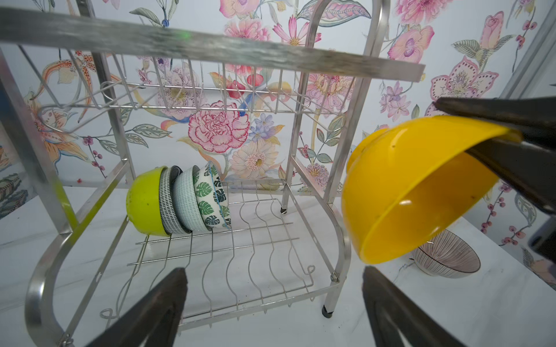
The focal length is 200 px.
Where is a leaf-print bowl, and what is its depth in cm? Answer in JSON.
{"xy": [211, 199], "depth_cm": 30.3}
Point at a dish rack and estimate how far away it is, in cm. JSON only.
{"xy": [109, 39], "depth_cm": 9.0}
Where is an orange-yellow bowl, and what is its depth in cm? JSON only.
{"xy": [414, 183], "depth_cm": 9.0}
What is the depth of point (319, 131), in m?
0.555
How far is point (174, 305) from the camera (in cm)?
8.4
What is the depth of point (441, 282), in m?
0.377
